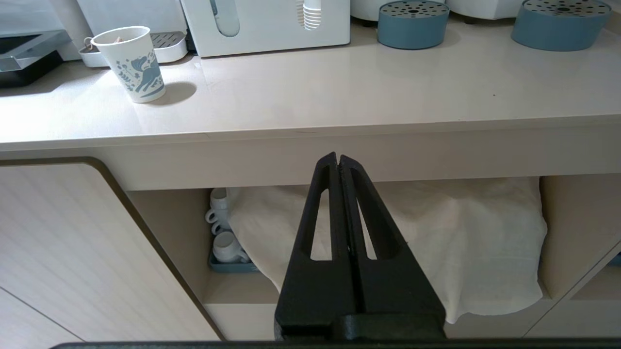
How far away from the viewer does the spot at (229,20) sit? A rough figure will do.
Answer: Roughly 0.54 m.
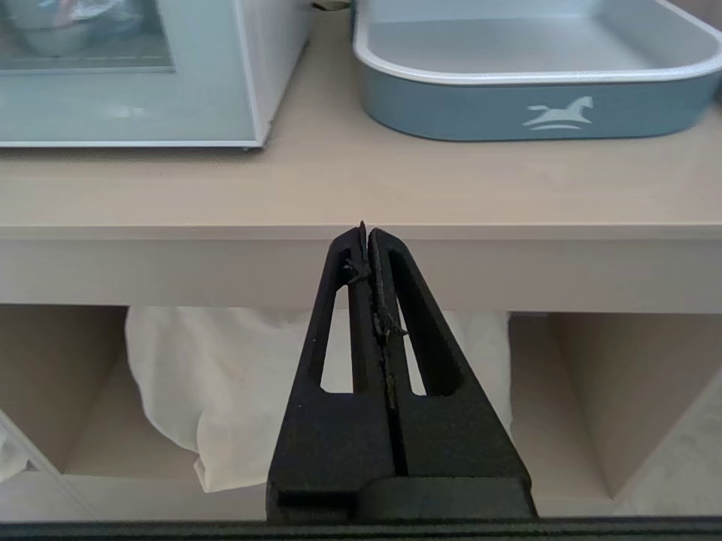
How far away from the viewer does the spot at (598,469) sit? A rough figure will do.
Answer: Roughly 0.73 m.
